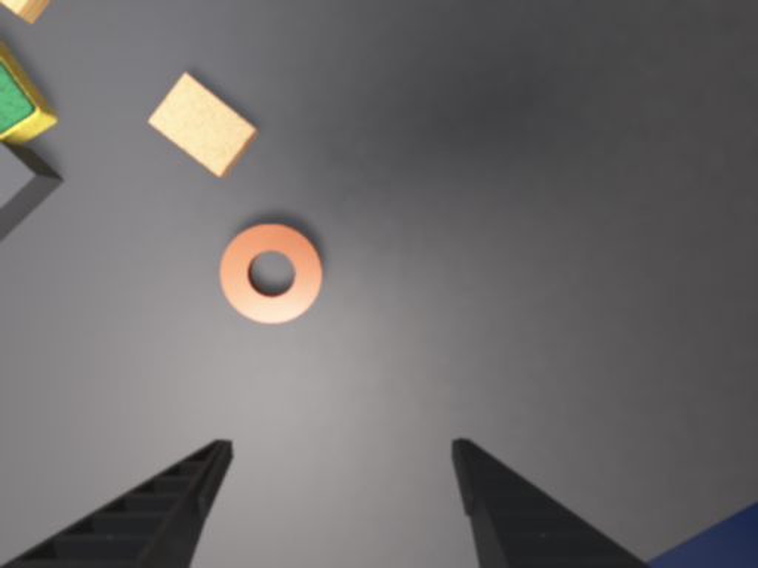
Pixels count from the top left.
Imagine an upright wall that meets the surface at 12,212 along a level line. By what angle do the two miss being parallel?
0°
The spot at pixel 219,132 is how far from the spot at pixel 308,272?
11 cm
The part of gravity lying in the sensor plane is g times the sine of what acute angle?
9°
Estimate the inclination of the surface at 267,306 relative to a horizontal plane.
0°
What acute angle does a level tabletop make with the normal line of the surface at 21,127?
1°
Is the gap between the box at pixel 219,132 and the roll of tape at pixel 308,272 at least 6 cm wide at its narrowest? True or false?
false
